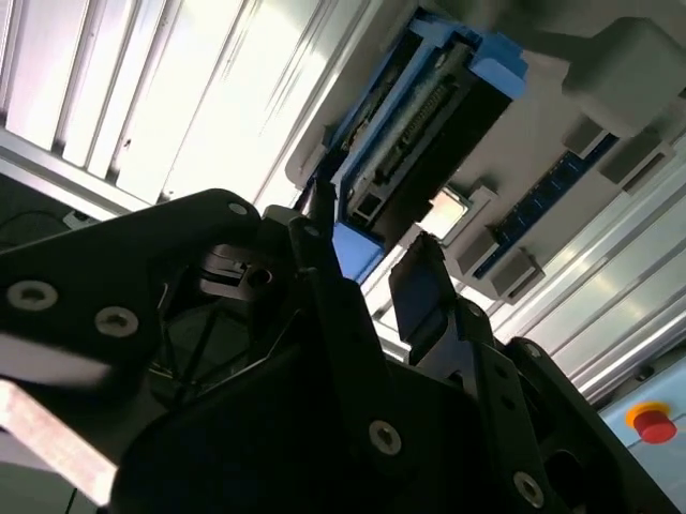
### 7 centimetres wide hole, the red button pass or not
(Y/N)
Y

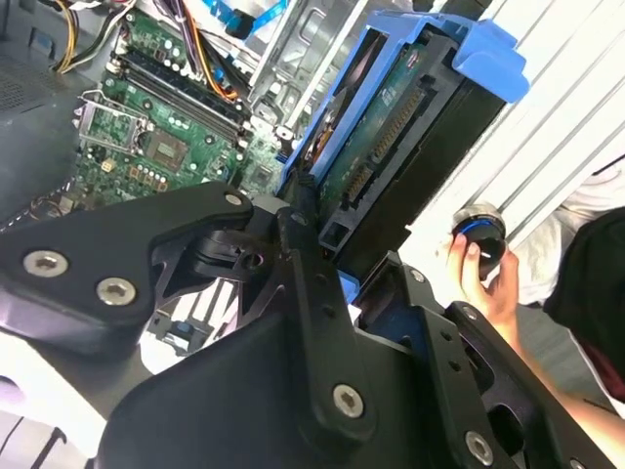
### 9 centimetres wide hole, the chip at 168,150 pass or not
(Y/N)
Y

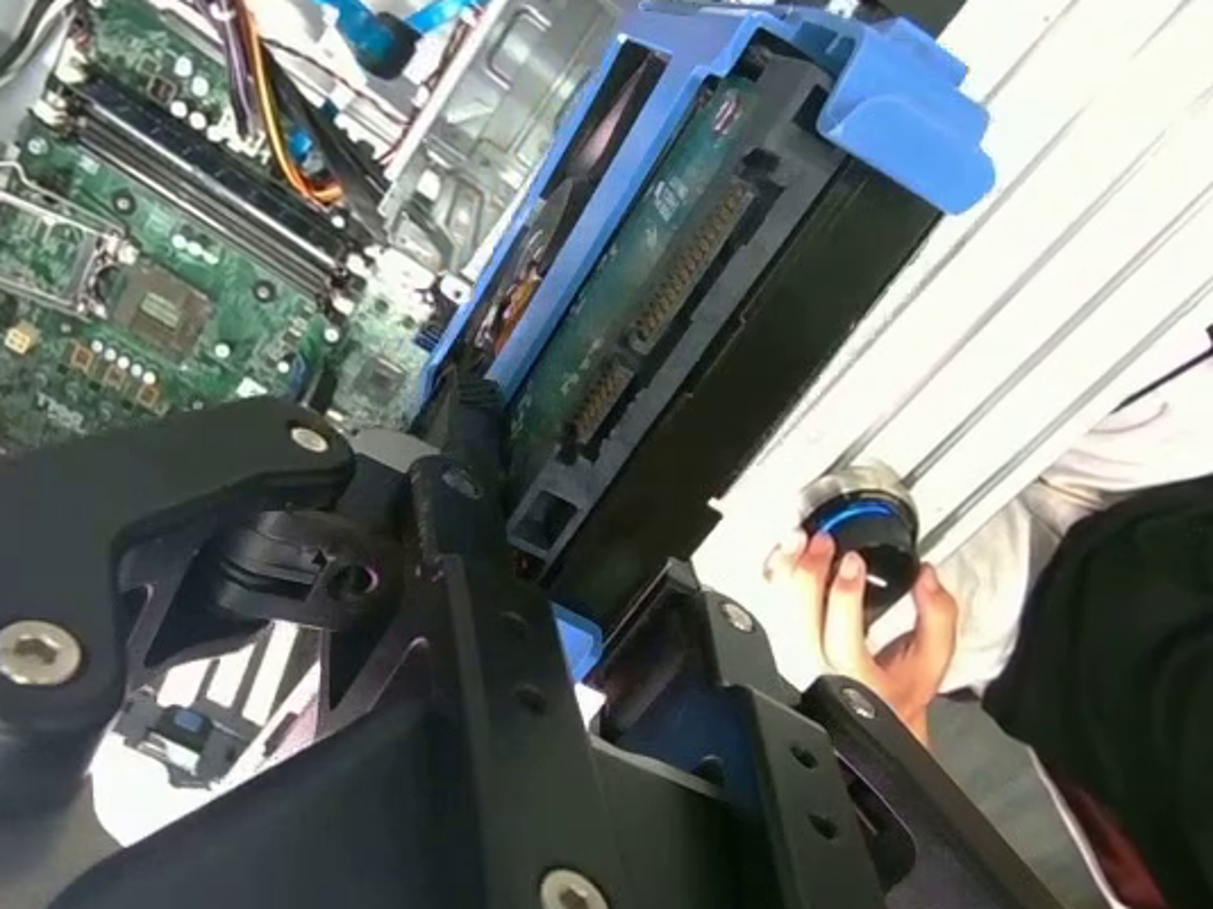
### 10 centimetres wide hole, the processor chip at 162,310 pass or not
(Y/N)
Y

